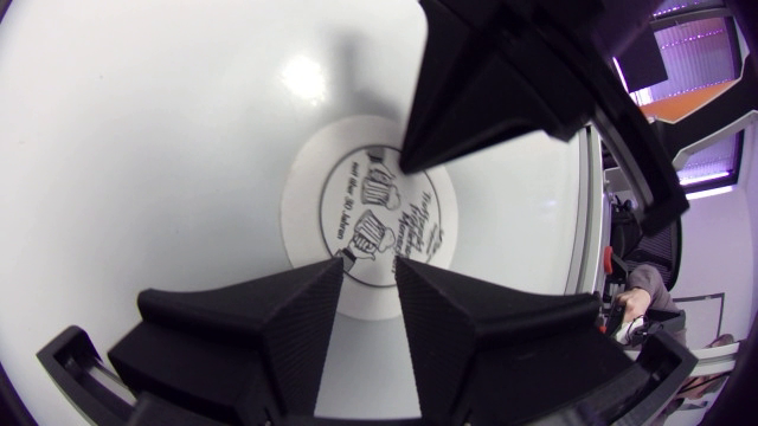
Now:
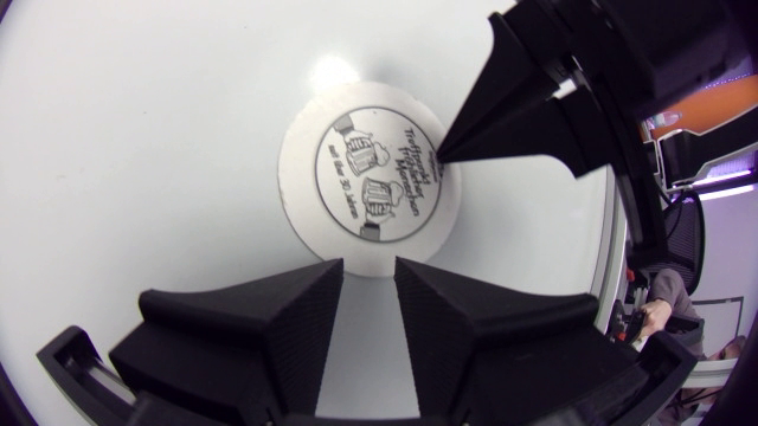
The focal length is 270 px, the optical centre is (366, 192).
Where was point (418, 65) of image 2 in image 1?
[378, 36]
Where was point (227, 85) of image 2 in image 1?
[178, 48]
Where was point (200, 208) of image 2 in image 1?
[138, 170]
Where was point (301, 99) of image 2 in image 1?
[249, 61]
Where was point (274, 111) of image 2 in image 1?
[220, 72]
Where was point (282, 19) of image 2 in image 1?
out of view
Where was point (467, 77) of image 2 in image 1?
hidden
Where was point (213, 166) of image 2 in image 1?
[154, 126]
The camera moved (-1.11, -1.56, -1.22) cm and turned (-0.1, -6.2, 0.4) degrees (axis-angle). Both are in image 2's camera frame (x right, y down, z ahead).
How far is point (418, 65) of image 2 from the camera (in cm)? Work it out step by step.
Match in image 1: (378, 36)
Lens distortion: too large to triangulate
Depth ≈ 15.7 cm
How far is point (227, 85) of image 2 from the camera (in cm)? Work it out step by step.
Match in image 1: (178, 48)
Lens distortion: too large to triangulate
Depth ≈ 11.1 cm
